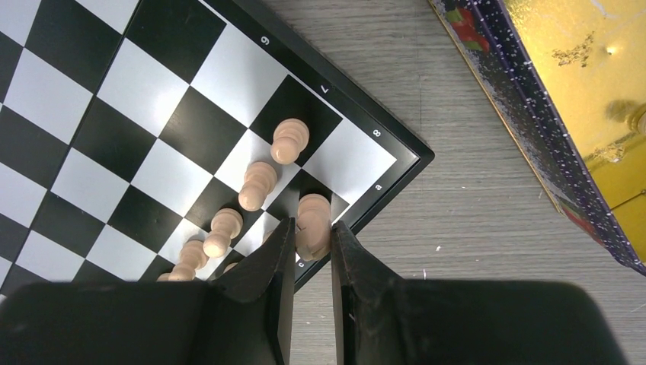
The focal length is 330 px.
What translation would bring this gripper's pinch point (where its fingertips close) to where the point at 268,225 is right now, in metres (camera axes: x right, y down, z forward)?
(-0.024, 0.003, 0.027)

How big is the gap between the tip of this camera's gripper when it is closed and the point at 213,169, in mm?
57

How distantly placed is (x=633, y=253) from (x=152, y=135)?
0.695ft

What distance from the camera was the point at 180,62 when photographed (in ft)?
0.467

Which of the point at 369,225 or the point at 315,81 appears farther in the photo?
the point at 369,225

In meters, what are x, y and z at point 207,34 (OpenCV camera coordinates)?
(-0.047, -0.064, 0.137)

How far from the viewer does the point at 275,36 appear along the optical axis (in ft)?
0.448

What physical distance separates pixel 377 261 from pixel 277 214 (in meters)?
0.088

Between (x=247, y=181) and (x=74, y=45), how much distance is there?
9.4 centimetres

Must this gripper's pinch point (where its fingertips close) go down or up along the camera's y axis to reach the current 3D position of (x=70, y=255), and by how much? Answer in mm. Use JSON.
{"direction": "down", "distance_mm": 22}

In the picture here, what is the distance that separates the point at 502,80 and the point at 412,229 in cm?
9.6

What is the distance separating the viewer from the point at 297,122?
147 millimetres

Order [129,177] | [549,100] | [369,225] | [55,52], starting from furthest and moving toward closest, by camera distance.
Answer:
[369,225], [129,177], [55,52], [549,100]

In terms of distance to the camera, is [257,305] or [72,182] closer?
[257,305]

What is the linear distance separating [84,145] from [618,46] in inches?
9.88

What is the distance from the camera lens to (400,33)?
0.488 ft

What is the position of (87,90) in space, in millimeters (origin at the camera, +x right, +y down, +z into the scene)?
(-105, -44, 148)

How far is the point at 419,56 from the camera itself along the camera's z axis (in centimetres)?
15.3

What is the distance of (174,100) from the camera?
149mm

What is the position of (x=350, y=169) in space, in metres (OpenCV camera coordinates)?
(0.016, -0.008, 0.161)

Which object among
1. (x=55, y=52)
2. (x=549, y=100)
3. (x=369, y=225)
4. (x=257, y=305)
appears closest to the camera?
(x=257, y=305)

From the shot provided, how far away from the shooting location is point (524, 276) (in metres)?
0.206

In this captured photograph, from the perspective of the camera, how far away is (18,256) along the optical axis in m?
0.192

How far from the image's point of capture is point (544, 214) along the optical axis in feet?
0.612

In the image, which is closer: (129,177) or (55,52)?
(55,52)

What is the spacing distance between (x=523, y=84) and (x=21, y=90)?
0.688 feet

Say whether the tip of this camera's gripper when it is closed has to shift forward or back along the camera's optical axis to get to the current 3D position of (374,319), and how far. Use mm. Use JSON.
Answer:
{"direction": "back", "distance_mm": 105}
